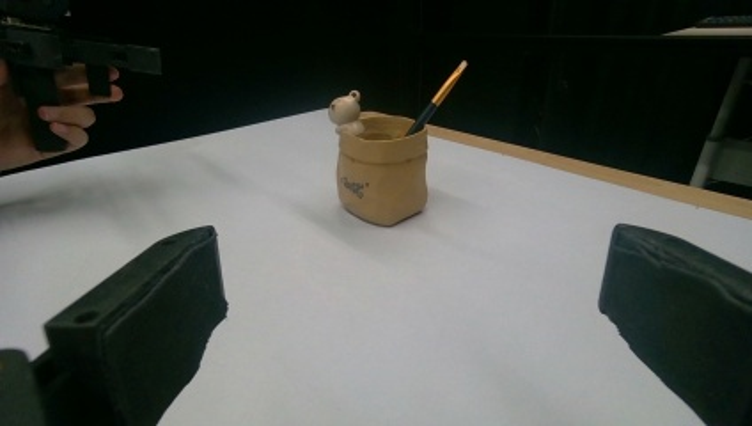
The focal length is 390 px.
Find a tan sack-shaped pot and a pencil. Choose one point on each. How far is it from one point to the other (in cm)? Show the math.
Tan sack-shaped pot: at (382, 190), depth ≈ 31.6 cm
Pencil: at (419, 125), depth ≈ 31.8 cm
Offset in the image plane ≈ 6.2 cm
Depth offset = 31.8 - 31.6 = 0.2 cm
Total distance = sqrt(offset in the image plane^2 + depth offset^2) = sqrt(6.2^2 + 0.2^2) = 6.2 cm
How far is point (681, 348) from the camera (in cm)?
6.8
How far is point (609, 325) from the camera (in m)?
0.220
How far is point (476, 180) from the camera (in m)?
0.415
